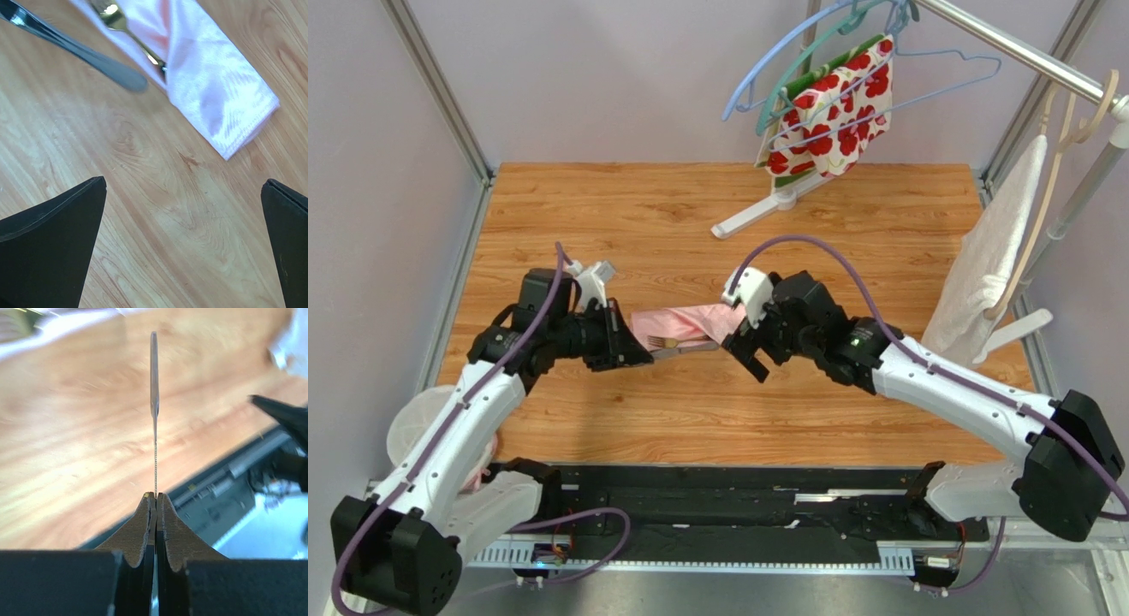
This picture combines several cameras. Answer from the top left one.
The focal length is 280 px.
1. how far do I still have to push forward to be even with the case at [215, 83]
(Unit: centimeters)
about 14.7 cm
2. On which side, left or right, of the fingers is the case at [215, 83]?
right
